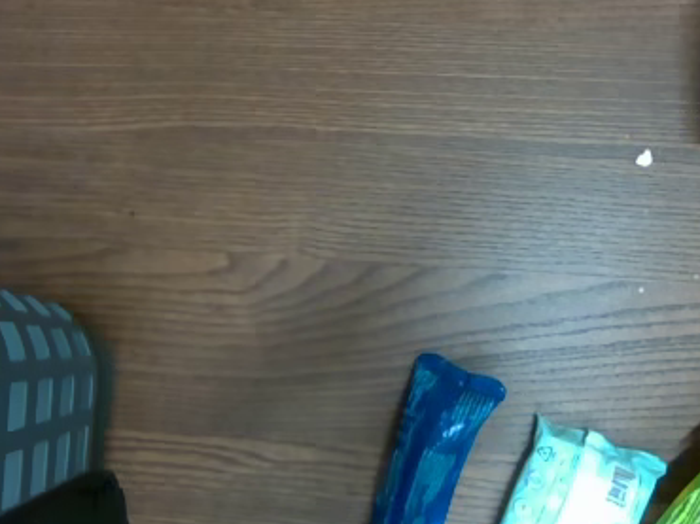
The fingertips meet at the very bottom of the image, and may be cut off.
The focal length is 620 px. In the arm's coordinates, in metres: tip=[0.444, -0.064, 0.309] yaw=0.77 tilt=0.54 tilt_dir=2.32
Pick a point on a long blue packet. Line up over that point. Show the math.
Long blue packet: at (456, 398)
Spot straight below the gripper: (431, 383)
Gap right in the picture ≈ 0.016 m
Gap up in the picture ≈ -0.008 m
Picture right, in the arm's axes = (cos(yaw), sin(yaw)) = (cos(0.77), sin(0.77)) = (0.718, 0.696)
Picture up, in the arm's axes = (-sin(yaw), cos(yaw)) = (-0.696, 0.718)
Move = gap right × picture right + gap up × picture up = 0.016 × (0.718, 0.696) + (-0.008) × (-0.696, 0.718) = (0.017, 0.005) m
New position = tip + move = (0.444, -0.064) + (0.017, 0.005) = (0.461, -0.059) m
Length of the move = √(0.017² + 0.005²) = 0.018 m
Lined up to begin with (within 0.02 m)? 0.018 < 0.02, so yes
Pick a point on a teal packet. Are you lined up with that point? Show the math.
Teal packet: at (585, 485)
Spot straight below the gripper: (431, 383)
Gap right in the picture ≈ 0.095 m
Gap up in the picture ≈ -0.060 m
Picture right, in the arm's axes = (cos(yaw), sin(yaw)) = (cos(0.77), sin(0.77)) = (0.718, 0.696)
Picture up, in the arm's axes = (-sin(yaw), cos(yaw)) = (-0.696, 0.718)
Move = gap right × picture right + gap up × picture up = 0.095 × (0.718, 0.696) + (-0.060) × (-0.696, 0.718) = (0.110, 0.023) m
New position = tip + move = (0.444, -0.064) + (0.110, 0.023) = (0.554, -0.041) m
Length of the move = √(0.110² + 0.023²) = 0.112 m
Lined up (within 0.02 m)? 0.112 ≥ 0.02, so no
